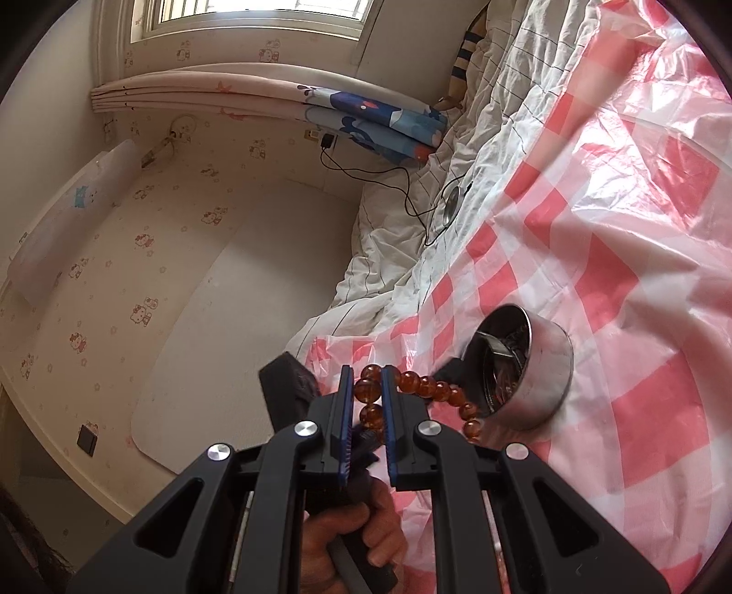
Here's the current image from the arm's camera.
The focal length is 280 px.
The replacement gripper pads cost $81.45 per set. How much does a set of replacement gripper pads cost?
A set of replacement gripper pads costs $81.45.
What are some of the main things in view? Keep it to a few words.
Beads, metal container, checked sheet, gripper, hand
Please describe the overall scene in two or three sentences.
A black gripper is holding a string of round amber-brown beads next to a metal container lying on its side. A shiny red and white checked sheet covers the surface, with striped white fabric further back. The wall behind has small printed figures on it, and a window is partly visible at the top.
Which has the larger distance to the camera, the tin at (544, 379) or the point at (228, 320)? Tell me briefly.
My answer is the point at (228, 320).
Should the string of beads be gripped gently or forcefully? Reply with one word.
Gently
